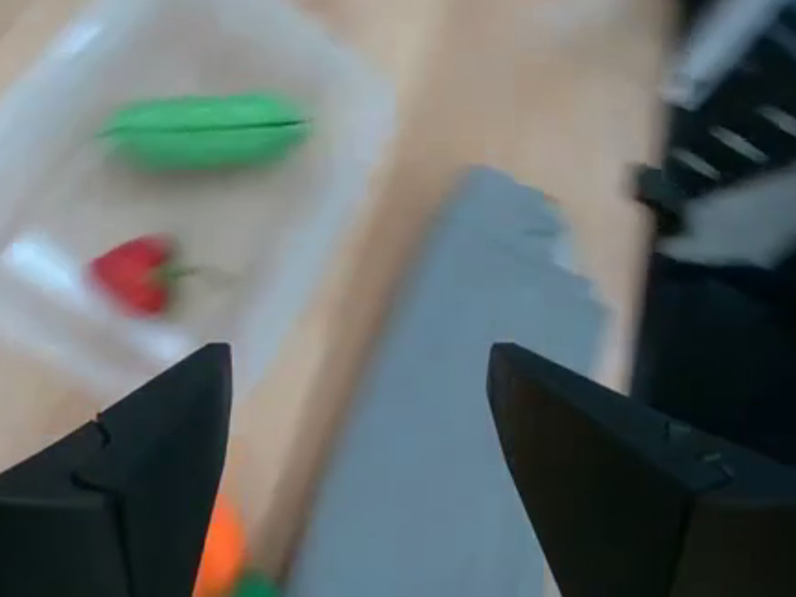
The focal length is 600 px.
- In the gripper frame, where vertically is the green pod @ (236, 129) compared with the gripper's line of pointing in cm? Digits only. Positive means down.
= -2.5
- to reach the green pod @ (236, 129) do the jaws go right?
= no
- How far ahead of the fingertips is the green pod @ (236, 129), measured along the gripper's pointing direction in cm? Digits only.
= 16.7
